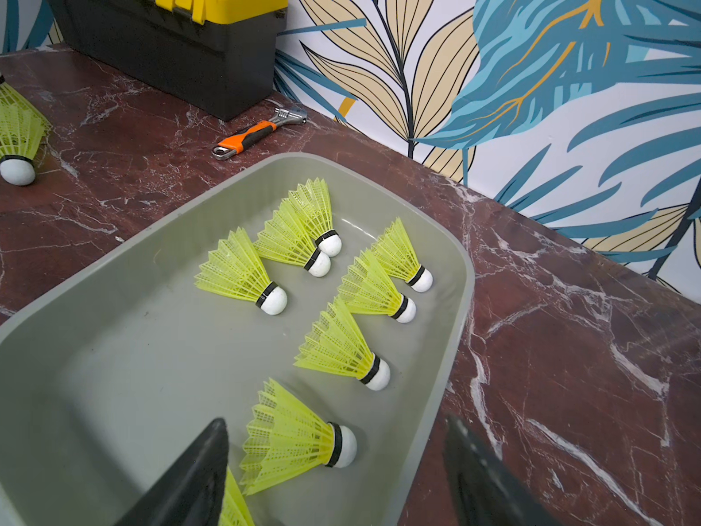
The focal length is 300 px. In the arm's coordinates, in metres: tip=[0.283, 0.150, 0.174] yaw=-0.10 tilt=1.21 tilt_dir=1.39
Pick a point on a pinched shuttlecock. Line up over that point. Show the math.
Pinched shuttlecock: pixel (293, 444)
Going straight down, the gripper lands at: (287, 499)
Offset right in the image ≈ -0.003 m
Offset up in the image ≈ 0.023 m
Image right, in the arm's axes = (cos(yaw), sin(yaw)) = (cos(-0.10), sin(-0.10)) = (0.995, -0.100)
Image up, in the arm's axes = (-sin(yaw), cos(yaw)) = (0.100, 0.995)
Move = offset right × image right + offset up × image up = -0.003 × (0.995, -0.100) + 0.023 × (0.100, 0.995) = (-0.001, 0.023) m
Goal = tip + move = (0.283, 0.150) + (-0.001, 0.023) = (0.282, 0.173) m
Distance to move = √((-0.001)² + 0.023²) = 0.023 m
Lined up before moving (within 0.02 m)? 0.023 ≥ 0.02, so no
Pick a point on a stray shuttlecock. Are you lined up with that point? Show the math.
Stray shuttlecock: pixel (393, 251)
Going straight down, the gripper lands at: (287, 499)
Offset right in the image ≈ 0.085 m
Offset up in the image ≈ 0.197 m
Image right, in the arm's axes = (cos(yaw), sin(yaw)) = (cos(-0.10), sin(-0.10)) = (0.995, -0.100)
Image up, in the arm's axes = (-sin(yaw), cos(yaw)) = (0.100, 0.995)
Move = offset right × image right + offset up × image up = 0.085 × (0.995, -0.100) + 0.197 × (0.100, 0.995) = (0.104, 0.188) m
Goal = tip + move = (0.283, 0.150) + (0.104, 0.188) = (0.387, 0.338) m
Distance to move = √(0.104² + 0.188²) = 0.215 m
Lined up (within 0.02 m)? 0.215 ≥ 0.02, so no
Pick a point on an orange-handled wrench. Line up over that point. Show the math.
Orange-handled wrench: pixel (249, 135)
Going straight down, the gripper lands at: (287, 499)
Offset right in the image ≈ -0.107 m
Offset up in the image ≈ 0.403 m
Image right, in the arm's axes = (cos(yaw), sin(yaw)) = (cos(-0.10), sin(-0.10)) = (0.995, -0.100)
Image up, in the arm's axes = (-sin(yaw), cos(yaw)) = (0.100, 0.995)
Move = offset right × image right + offset up × image up = -0.107 × (0.995, -0.100) + 0.403 × (0.100, 0.995) = (-0.066, 0.412) m
Goal = tip + move = (0.283, 0.150) + (-0.066, 0.412) = (0.217, 0.562) m
Distance to move = √((-0.066)² + 0.412²) = 0.417 m
Lined up before moving (within 0.02 m)? 0.417 ≥ 0.02, so no
